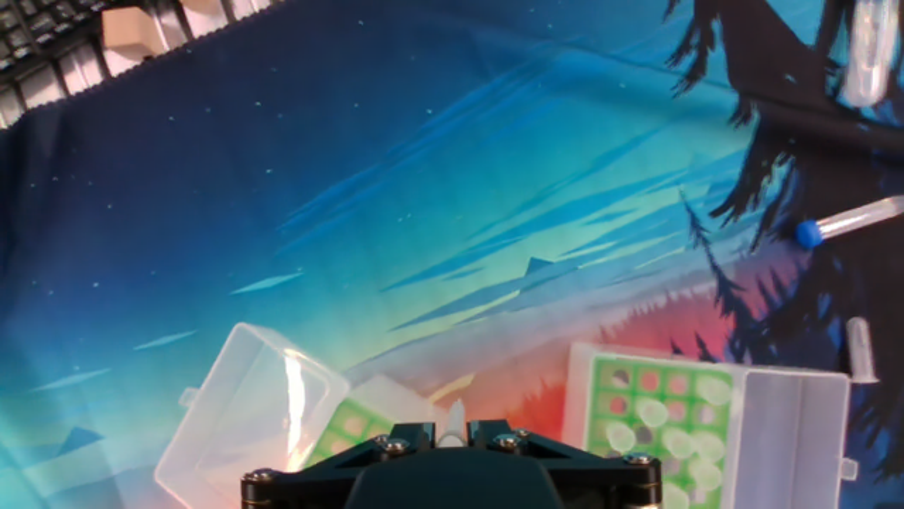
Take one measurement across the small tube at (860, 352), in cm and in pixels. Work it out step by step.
Actual size ≈ 5.5 cm
Endpoints: (856, 317), (865, 384)
Size in the image = sqrt((865 - 856)^2 + (384 - 317)^2) = 68 px
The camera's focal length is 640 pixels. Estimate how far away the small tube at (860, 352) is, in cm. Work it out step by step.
Depth = focal length * actual size / size in the image = 640 * 5.5 / 68 = 51.8 cm
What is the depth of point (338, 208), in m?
0.549
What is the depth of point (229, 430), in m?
0.548
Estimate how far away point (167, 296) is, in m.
0.554
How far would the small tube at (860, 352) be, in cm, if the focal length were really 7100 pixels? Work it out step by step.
Depth = focal length * actual size / size in the image = 7100 * 5.5 / 68 = 574.3 cm
